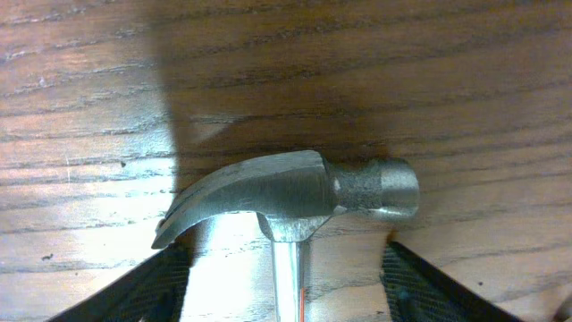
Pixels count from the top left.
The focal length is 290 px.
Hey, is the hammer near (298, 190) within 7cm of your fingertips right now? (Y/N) Y.
